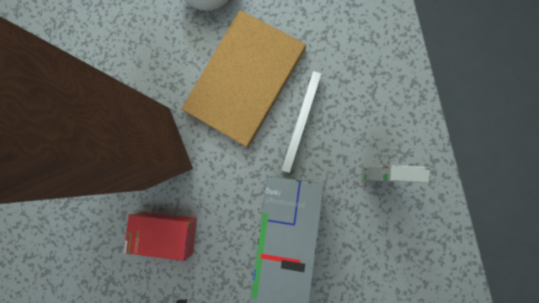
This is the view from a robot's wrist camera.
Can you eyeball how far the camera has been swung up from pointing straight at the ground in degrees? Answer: 7
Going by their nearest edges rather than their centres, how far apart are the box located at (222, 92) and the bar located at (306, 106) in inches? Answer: 0.8
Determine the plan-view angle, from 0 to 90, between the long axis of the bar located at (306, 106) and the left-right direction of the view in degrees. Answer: 72
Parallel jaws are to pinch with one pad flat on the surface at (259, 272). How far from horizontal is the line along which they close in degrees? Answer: 90
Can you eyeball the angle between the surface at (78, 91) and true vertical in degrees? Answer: 0
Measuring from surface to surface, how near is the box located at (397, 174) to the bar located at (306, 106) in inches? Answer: 2.8
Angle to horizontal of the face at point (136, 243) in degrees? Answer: 0
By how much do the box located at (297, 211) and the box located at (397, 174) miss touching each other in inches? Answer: 1.8
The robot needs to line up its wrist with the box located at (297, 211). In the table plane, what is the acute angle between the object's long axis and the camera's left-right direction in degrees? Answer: 82
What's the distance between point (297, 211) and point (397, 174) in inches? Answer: 3.3
